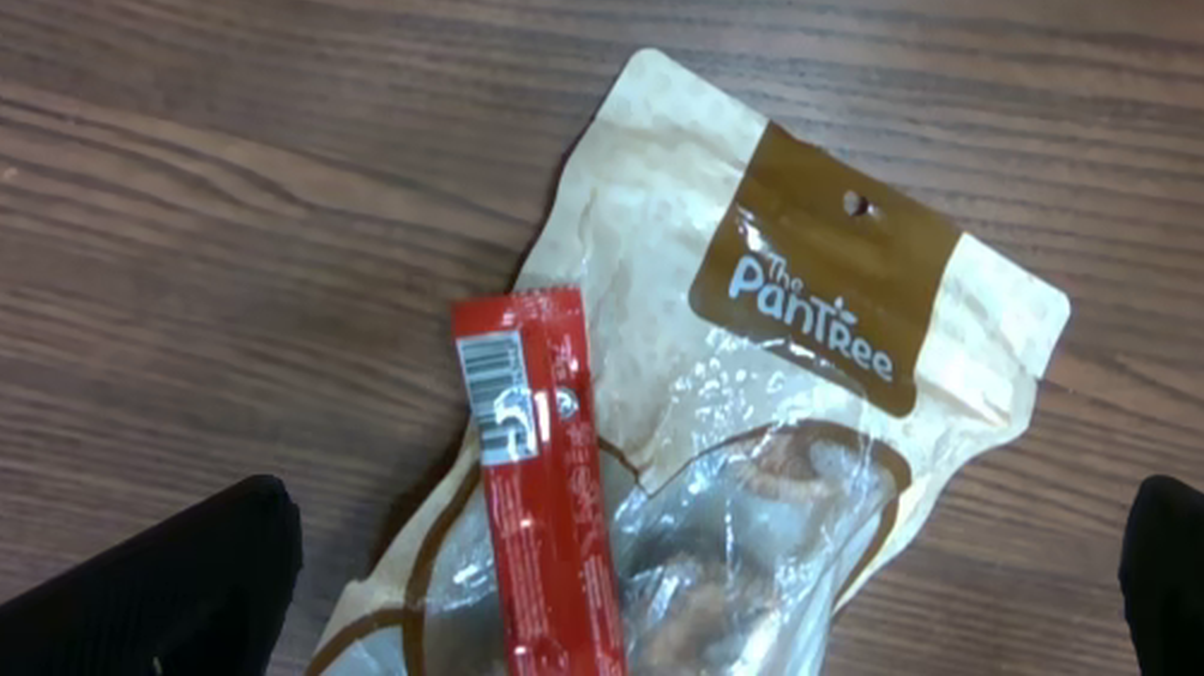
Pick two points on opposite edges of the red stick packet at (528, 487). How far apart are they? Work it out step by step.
Physical size ≈ 2.9 cm
Edges: (484, 493), (601, 479)
Apparent size = √((601 − 484)² + (493 − 479)²) = 118 px
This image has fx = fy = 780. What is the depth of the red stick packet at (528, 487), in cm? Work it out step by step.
Depth = focal length × physical size / apparent size = 780 × 2.9 / 118 = 19.2 cm
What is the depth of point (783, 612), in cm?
21.2
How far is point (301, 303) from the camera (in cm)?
21.3
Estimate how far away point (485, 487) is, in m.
0.192
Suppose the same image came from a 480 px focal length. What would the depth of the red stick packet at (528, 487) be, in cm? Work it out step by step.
Depth = focal length × physical size / apparent size = 480 × 2.9 / 118 = 11.8 cm
